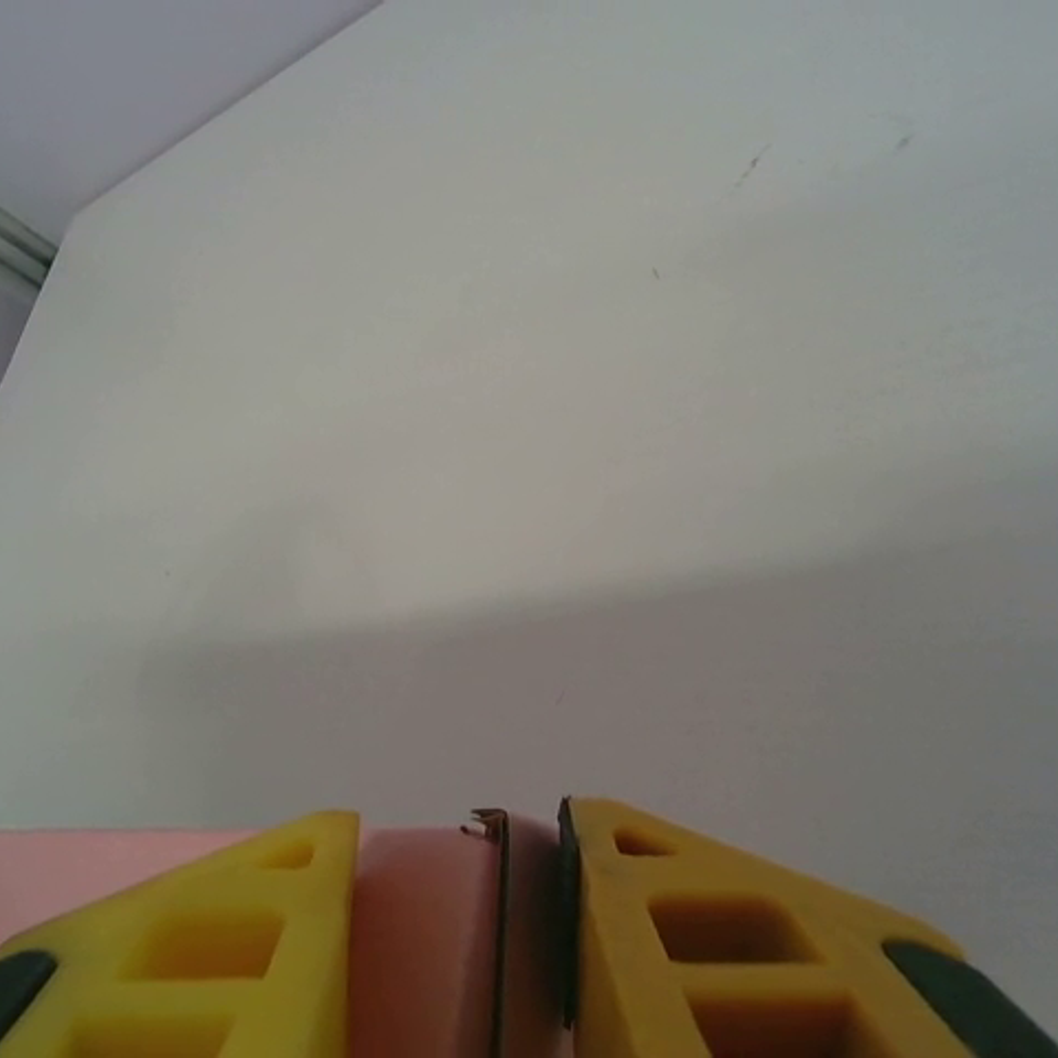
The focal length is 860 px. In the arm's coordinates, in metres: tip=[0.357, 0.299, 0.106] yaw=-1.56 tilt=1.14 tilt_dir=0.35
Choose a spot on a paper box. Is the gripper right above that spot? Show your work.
Paper box: pixel (424, 926)
Going straight down, the gripper lands at: (469, 855)
Offset right in the picture ≈ 0.001 m
Offset up in the picture ≈ -0.008 m
Picture right, in the arm's axes = (cos(yaw), sin(yaw)) = (cos(-1.56), sin(-1.56)) = (0.011, -1.000)
Picture up, in the arm's axes = (-sin(yaw), cos(yaw)) = (1.000, 0.011)
Move = offset right · picture right + offset up · picture up = 0.001 · (0.011, -1.000) + (-0.008) · (1.000, 0.011) = (-0.008, -0.001) m
New position = tip + move = (0.357, 0.299) + (-0.008, -0.001) = (0.349, 0.298) m
Distance to move = √((-0.008)² + (-0.001)²) = 0.008 m
Lined up (within 0.02 m)? 0.008 < 0.02, so yes
